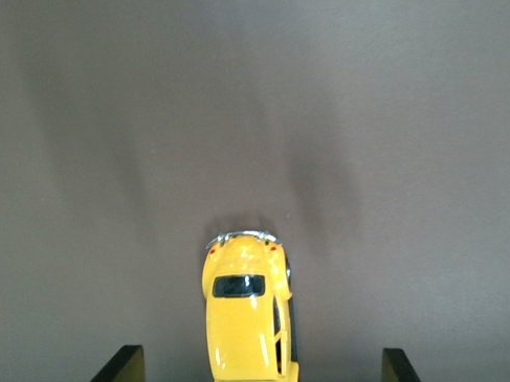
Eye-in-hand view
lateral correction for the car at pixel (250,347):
left
